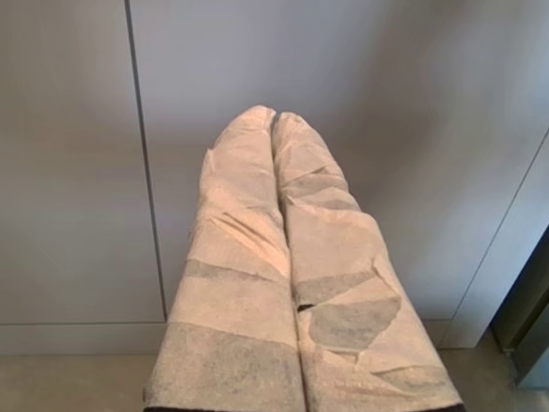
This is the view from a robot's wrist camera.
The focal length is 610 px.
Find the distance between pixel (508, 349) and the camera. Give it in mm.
~1087 mm
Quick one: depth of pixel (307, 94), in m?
~0.656 m
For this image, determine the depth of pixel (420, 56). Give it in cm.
~63.5 cm
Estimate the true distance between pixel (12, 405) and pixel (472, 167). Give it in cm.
~77.5 cm
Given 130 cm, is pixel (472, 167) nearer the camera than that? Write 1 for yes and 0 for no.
1
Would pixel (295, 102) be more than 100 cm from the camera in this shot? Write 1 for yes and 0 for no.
0
